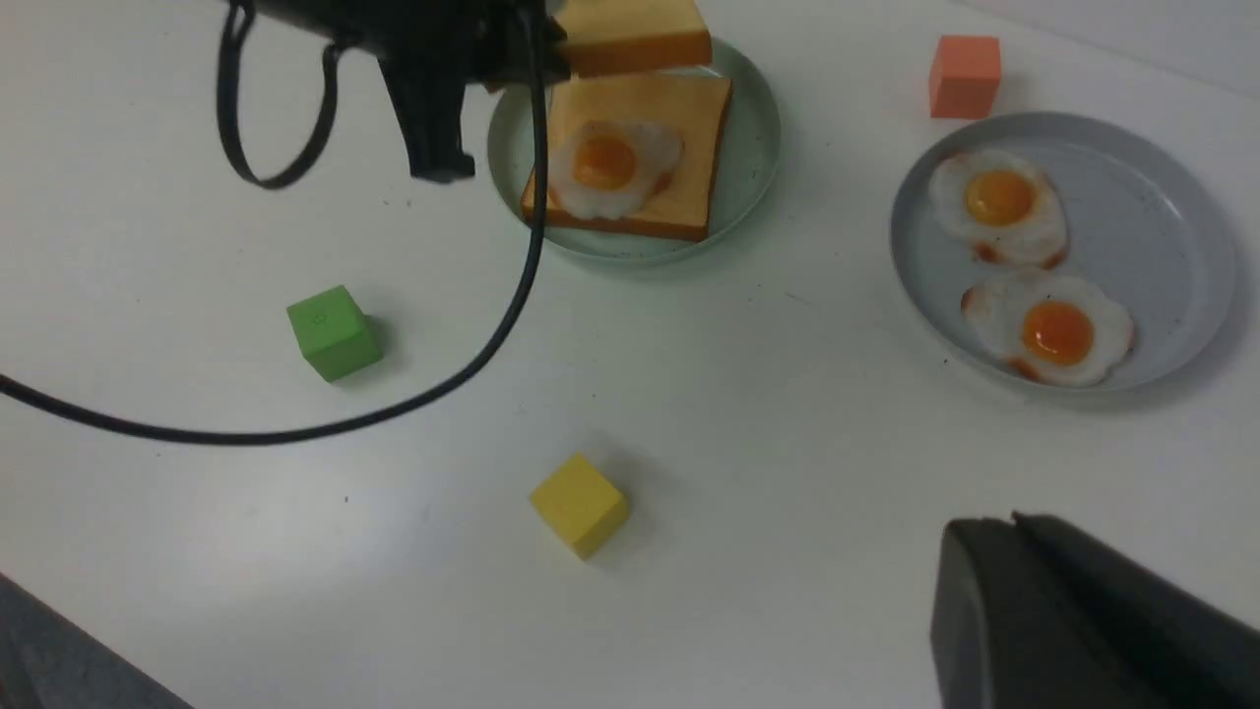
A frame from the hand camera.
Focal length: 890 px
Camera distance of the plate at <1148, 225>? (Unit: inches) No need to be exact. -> Around 21 in
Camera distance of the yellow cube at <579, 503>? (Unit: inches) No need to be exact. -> Around 18 in
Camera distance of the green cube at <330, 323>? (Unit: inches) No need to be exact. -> Around 20 in
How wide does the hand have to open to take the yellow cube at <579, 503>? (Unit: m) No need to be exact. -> Around 0.04 m
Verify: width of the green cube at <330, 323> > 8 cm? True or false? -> False
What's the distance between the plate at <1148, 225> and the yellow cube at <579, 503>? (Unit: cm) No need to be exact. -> Around 37 cm
